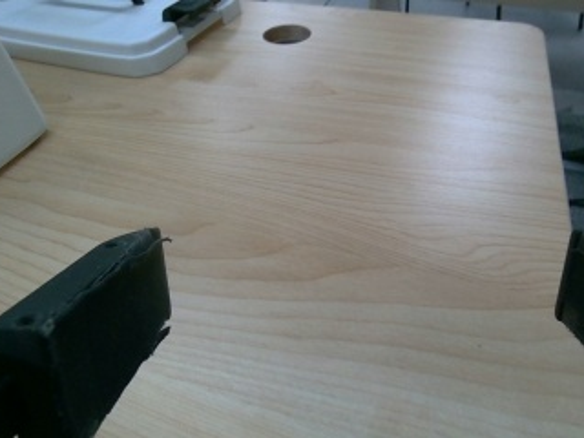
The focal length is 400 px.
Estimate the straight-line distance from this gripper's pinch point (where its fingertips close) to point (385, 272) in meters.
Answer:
0.094

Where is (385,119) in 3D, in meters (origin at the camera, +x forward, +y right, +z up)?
(0.290, 0.070, 0.074)

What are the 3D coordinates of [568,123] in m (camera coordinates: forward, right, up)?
(1.265, 0.945, 0.328)

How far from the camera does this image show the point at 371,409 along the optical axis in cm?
15.5

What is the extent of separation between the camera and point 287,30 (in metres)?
0.415

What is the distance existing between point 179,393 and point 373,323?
88 millimetres

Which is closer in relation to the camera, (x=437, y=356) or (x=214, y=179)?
(x=437, y=356)

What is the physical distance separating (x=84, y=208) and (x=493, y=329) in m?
0.237

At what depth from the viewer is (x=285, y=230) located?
0.736 feet

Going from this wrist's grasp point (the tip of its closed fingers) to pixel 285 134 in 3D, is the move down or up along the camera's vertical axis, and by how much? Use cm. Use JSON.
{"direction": "up", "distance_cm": 6.7}

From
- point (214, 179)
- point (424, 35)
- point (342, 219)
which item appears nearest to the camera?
point (342, 219)

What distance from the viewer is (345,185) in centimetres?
24.5

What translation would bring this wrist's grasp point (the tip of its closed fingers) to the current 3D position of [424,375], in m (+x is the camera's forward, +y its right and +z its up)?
(0.050, 0.036, -0.059)

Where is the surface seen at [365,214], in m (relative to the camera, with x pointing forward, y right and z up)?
(0.226, 0.043, 0.003)

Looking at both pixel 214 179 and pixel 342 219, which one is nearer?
pixel 342 219

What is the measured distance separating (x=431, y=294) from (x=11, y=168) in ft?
0.934

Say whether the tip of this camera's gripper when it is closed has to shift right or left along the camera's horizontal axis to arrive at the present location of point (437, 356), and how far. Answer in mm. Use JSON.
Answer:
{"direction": "right", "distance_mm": 43}

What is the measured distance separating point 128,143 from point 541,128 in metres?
0.296

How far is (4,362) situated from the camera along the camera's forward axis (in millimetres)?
58

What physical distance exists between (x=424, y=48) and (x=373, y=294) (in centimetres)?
27.9

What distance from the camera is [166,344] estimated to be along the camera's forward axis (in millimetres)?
184

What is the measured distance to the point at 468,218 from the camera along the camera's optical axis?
0.217 m

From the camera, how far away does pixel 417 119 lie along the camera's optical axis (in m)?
0.287

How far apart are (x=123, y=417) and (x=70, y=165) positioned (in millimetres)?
185

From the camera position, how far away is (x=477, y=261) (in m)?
0.196

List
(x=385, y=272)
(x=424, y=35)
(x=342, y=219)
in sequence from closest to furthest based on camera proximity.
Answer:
(x=385, y=272), (x=342, y=219), (x=424, y=35)
